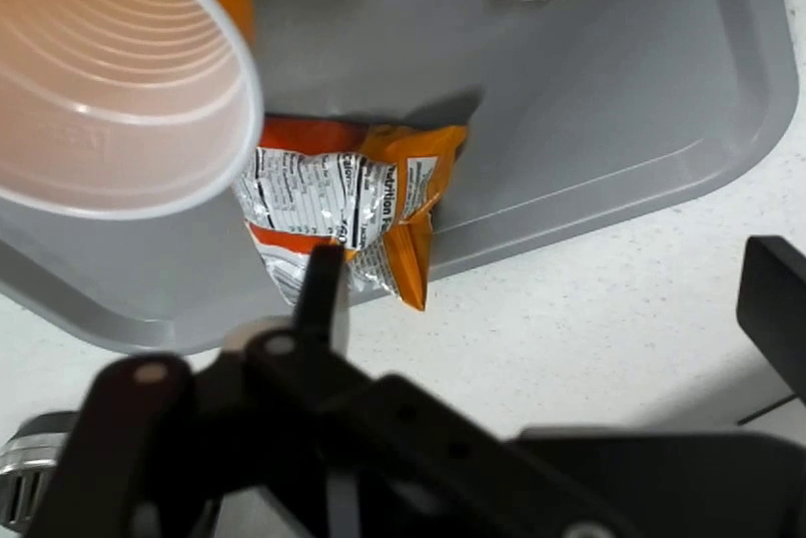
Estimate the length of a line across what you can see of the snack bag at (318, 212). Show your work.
True size ≈ 8.7 cm
Edge pixels: (241, 208), (430, 218)
Apparent size = √((430 - 241)² + (218 - 208)²) = 189 px
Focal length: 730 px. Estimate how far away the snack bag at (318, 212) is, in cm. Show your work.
Depth = focal length · true size / apparent size = 730 · 8.7 / 189 = 33.6 cm
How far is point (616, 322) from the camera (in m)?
0.470
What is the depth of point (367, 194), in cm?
30.3
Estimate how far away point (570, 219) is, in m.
0.369
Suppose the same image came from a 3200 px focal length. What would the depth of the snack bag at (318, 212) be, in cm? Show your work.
Depth = focal length · true size / apparent size = 3200 · 8.7 / 189 = 147.3 cm
